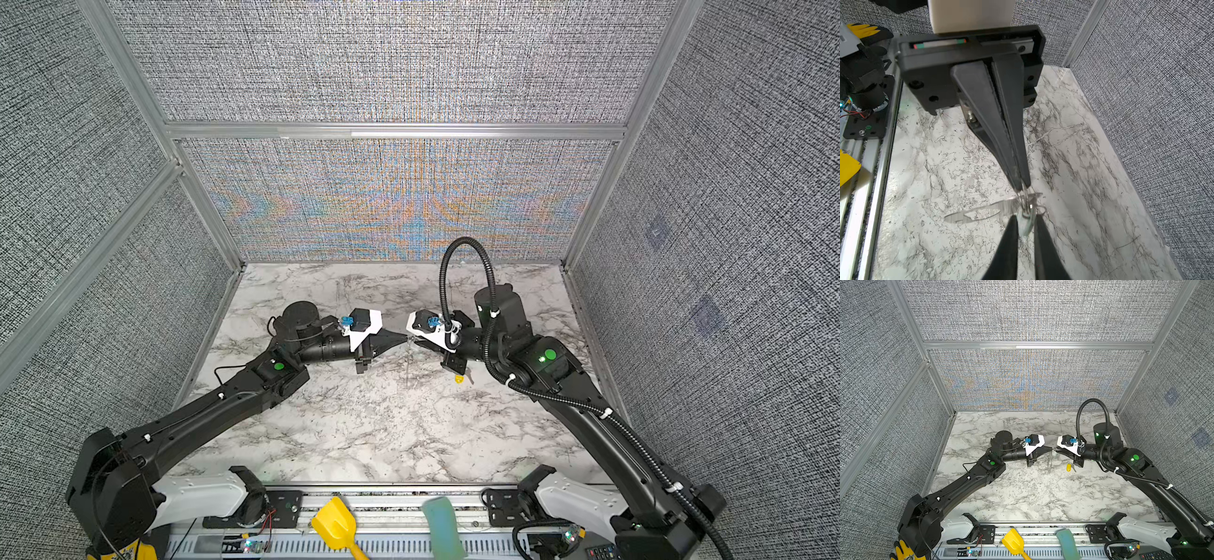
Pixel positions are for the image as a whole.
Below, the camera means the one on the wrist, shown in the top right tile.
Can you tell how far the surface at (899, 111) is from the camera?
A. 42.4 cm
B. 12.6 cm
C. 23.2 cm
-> A
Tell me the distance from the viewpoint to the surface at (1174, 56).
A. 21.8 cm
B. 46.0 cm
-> B
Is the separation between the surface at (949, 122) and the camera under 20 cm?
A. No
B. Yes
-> A
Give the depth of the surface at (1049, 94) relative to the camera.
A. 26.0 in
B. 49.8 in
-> A
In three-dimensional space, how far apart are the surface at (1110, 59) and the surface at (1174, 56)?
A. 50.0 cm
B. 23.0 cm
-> B
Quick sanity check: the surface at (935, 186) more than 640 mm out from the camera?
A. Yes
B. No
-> B
